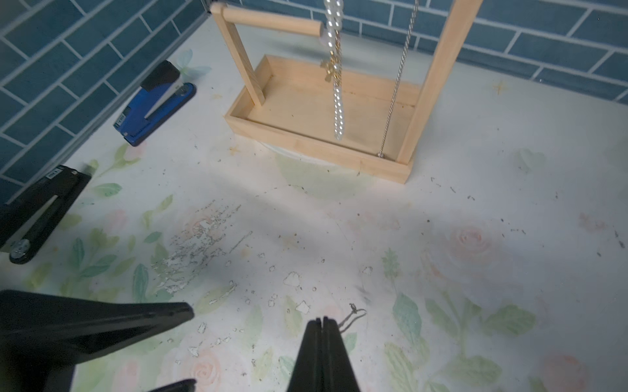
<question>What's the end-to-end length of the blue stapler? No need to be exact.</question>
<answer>14 centimetres</answer>
